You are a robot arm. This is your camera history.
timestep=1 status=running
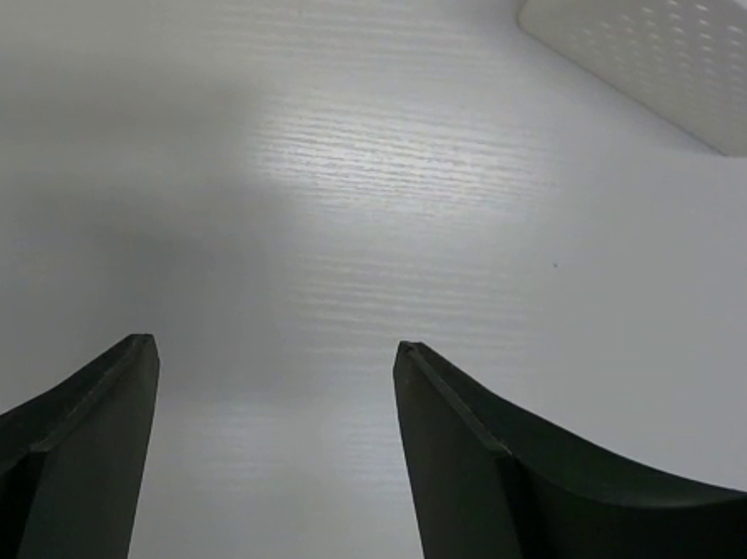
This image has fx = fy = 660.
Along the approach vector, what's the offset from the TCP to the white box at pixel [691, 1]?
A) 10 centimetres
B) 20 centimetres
A
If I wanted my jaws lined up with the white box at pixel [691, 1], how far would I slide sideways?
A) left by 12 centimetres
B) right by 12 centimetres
B
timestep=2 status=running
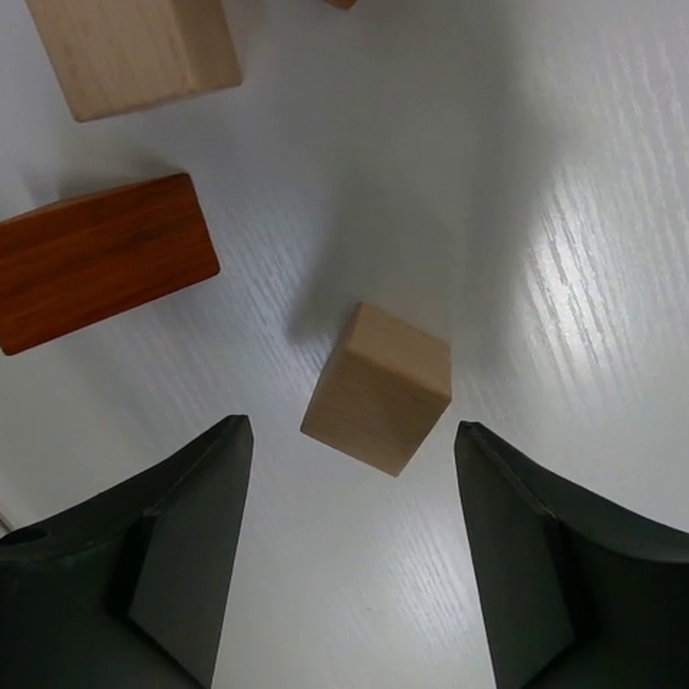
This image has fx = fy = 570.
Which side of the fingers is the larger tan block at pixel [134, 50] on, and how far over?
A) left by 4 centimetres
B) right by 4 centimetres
A
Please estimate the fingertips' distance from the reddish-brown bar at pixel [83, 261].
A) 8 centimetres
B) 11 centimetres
A
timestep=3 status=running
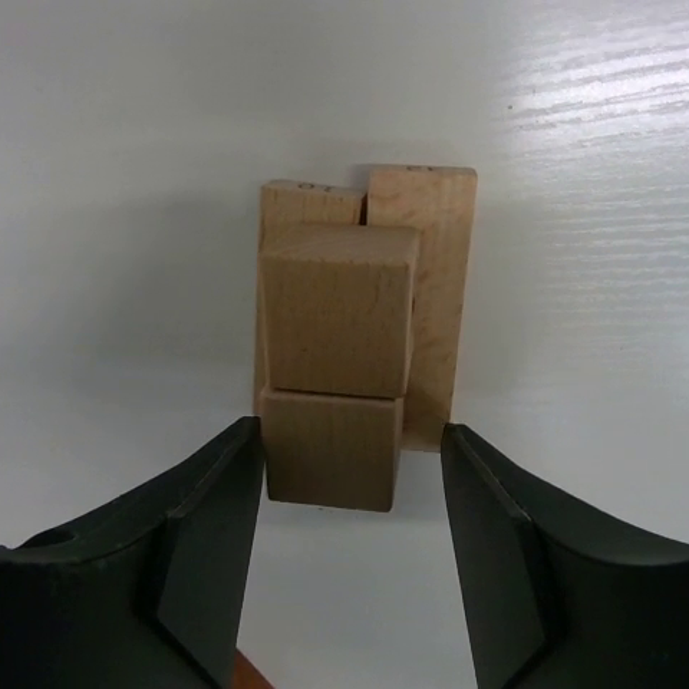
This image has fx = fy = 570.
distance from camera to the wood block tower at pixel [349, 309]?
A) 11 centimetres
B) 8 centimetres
A
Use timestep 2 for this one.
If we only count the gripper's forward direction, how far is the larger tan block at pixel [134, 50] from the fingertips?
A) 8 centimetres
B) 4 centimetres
B
